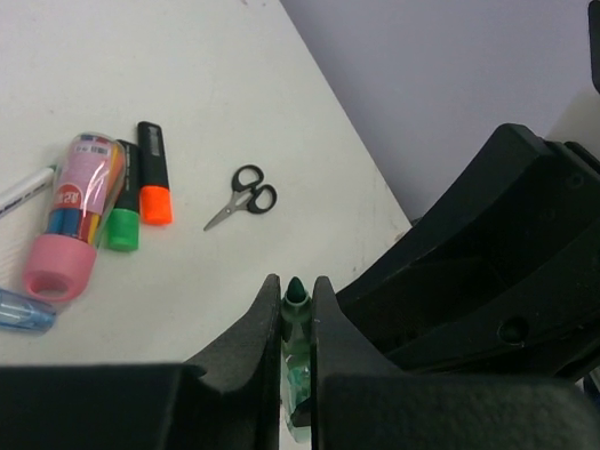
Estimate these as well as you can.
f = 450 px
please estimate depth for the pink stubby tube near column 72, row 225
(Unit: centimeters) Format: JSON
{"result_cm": 32.9}

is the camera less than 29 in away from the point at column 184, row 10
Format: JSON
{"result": true}

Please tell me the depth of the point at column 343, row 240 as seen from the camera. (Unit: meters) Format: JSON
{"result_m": 0.614}

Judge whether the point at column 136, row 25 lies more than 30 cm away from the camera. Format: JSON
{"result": true}

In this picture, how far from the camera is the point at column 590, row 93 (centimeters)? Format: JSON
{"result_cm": 14.8}

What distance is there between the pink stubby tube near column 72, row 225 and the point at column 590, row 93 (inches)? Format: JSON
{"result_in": 12.7}

